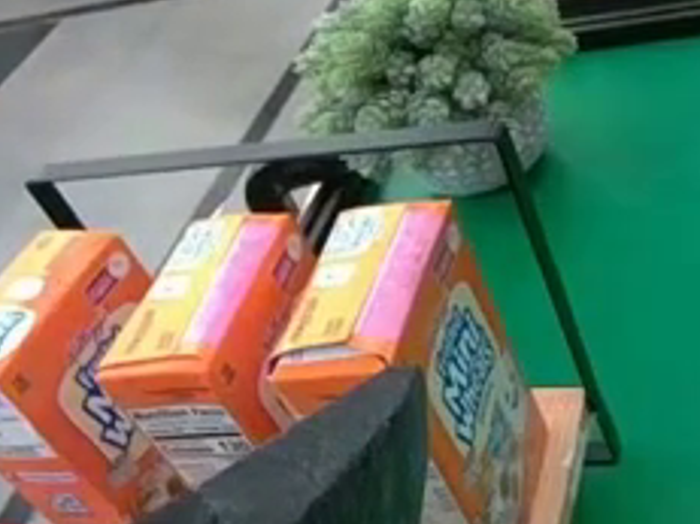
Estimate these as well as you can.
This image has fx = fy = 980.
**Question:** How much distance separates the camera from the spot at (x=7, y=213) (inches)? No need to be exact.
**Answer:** 107 inches

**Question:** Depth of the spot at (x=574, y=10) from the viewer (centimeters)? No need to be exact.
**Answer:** 70 centimeters

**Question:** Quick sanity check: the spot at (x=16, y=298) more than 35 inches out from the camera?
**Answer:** No

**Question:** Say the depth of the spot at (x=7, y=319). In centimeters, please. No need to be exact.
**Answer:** 36 centimeters

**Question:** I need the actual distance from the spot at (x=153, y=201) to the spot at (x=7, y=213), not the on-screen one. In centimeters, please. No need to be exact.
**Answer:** 47 centimeters

